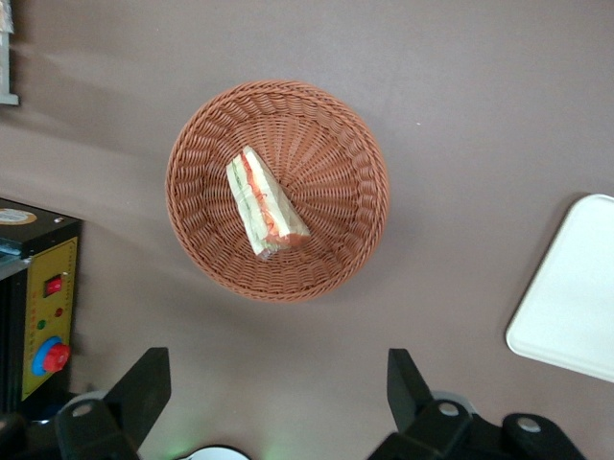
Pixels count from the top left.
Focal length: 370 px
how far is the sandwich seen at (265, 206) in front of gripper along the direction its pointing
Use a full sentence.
The approach-axis offset between the TCP and the sandwich seen at (265, 206) is 29.1 centimetres.
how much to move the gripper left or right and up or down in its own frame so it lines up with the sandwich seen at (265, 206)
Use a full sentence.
To center the sandwich seen at (265, 206) on the tool axis, the gripper moves 3.9 centimetres to the left and 3.9 centimetres up.
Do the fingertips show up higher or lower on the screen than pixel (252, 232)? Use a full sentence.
In the image, the fingertips appear lower than pixel (252, 232).
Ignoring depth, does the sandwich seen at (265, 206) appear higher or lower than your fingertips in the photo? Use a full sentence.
The sandwich seen at (265, 206) is higher in the photo.
